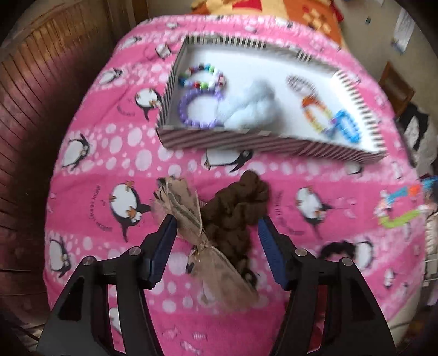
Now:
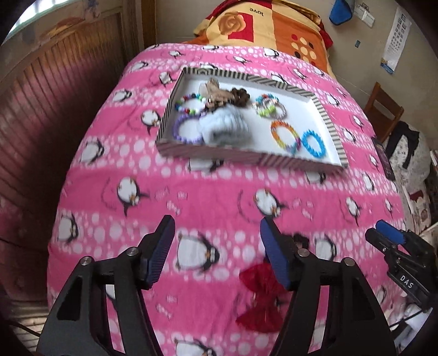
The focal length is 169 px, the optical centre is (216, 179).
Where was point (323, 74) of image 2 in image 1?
[340, 48]
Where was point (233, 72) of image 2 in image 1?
[247, 41]
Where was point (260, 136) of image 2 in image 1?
[293, 118]
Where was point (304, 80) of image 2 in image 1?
[323, 53]
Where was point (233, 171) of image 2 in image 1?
[266, 164]
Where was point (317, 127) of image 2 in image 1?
[347, 107]
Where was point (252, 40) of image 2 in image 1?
[260, 10]
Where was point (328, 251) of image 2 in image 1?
[367, 255]
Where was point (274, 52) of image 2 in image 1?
[287, 22]
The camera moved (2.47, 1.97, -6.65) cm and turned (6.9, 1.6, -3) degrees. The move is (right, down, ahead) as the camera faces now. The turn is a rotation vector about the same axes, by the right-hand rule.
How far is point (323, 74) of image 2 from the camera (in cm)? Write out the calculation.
Match in image 1: (340, 48)
Lens distortion: too large to triangulate
Depth: about 43.0 cm
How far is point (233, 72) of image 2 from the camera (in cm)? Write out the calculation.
Match in image 1: (247, 41)
Lens distortion: too large to triangulate
Depth: about 32.2 cm
